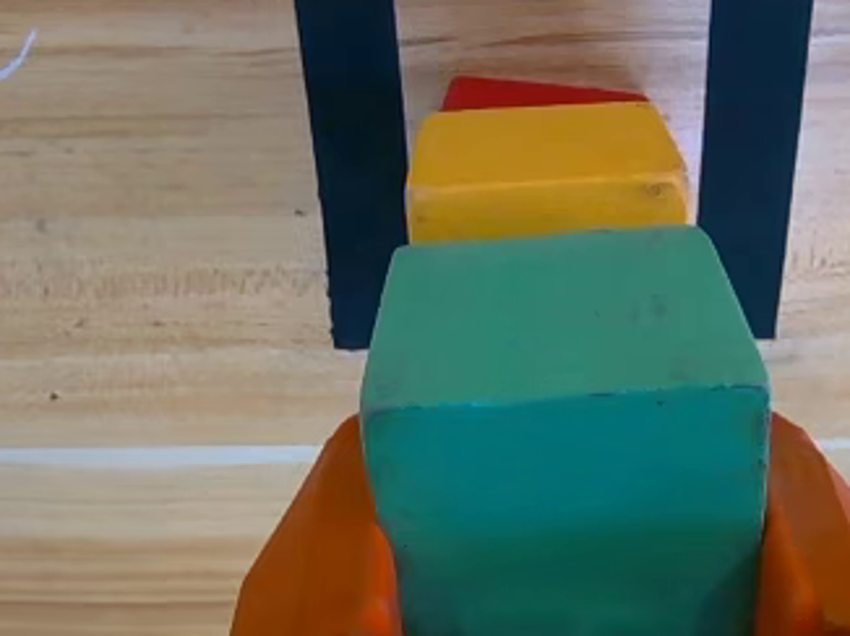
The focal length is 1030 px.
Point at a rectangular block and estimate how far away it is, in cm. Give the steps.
Location: (567, 387)
Opposite edges: (368, 471), (766, 445)
Size in the image = √((766 − 368)² + (471 − 445)²) = 399 px
Real size ≈ 4.2 cm
Distance = focal length × real size / size in the image = 1030 × 4.2 / 399 = 10.8 cm
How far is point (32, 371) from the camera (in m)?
0.247
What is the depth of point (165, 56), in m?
0.209
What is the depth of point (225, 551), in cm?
27.3
